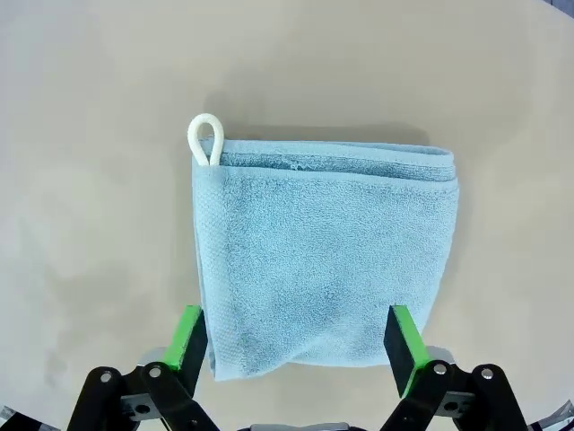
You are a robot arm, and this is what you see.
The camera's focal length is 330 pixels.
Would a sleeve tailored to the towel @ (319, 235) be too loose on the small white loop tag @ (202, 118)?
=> Yes
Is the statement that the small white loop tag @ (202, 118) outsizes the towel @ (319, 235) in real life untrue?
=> Yes
